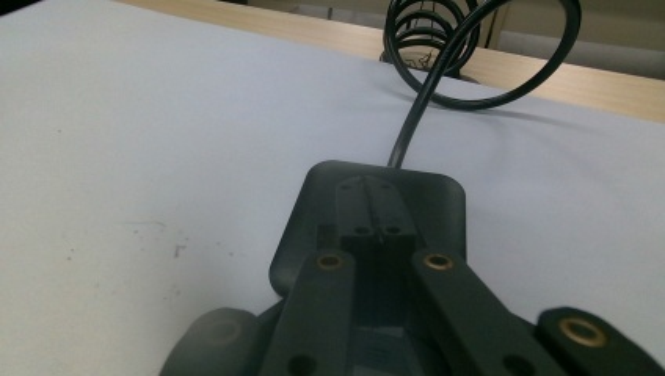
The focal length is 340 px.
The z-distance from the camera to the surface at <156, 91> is 28.7cm.
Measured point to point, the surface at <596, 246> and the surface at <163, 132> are 27.6cm apart.
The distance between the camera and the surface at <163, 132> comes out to 24.9cm.
